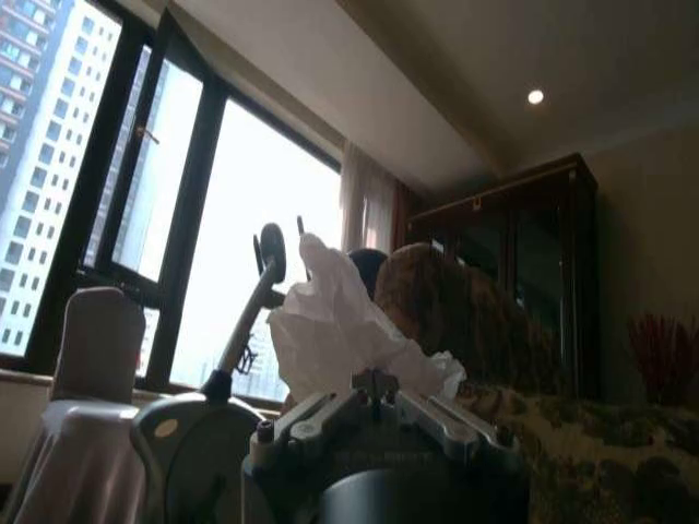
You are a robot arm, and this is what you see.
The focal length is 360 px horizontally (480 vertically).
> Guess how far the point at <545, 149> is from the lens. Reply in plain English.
From the viewpoint of this photo, the point at <545, 149> is 3047mm away.
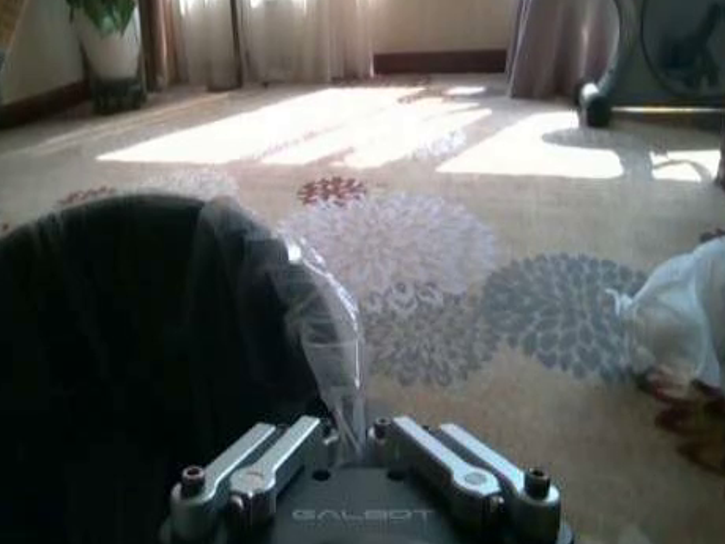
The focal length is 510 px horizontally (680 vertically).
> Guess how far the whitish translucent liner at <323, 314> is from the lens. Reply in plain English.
From the viewpoint of this photo, the whitish translucent liner at <323, 314> is 213mm away.
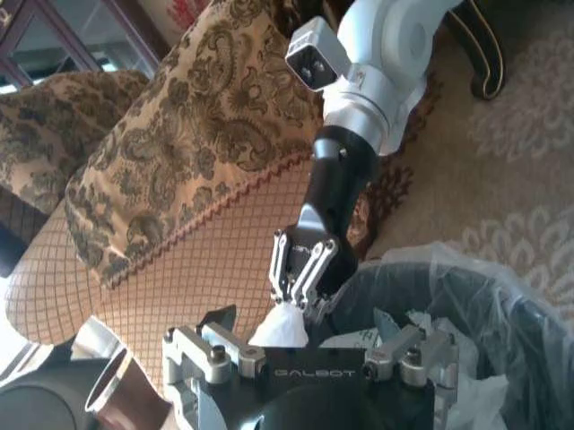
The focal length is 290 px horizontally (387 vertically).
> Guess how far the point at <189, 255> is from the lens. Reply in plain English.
From the viewpoint of this photo, the point at <189, 255> is 750mm away.
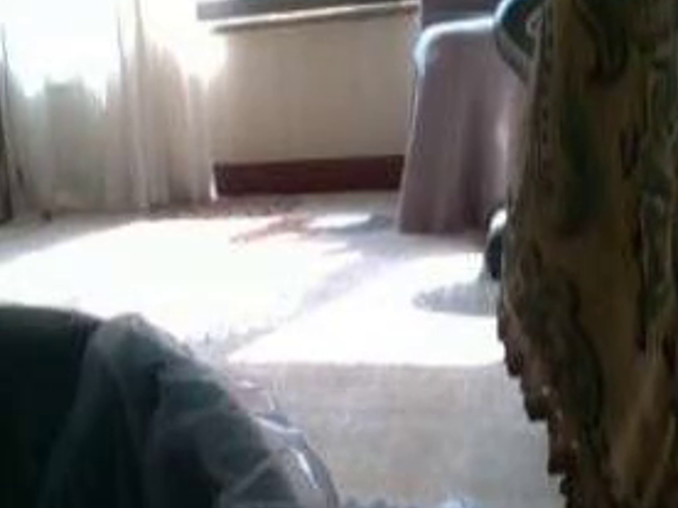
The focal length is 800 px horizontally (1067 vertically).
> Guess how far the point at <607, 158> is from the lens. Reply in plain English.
From the viewpoint of this photo, the point at <607, 158> is 329mm away.
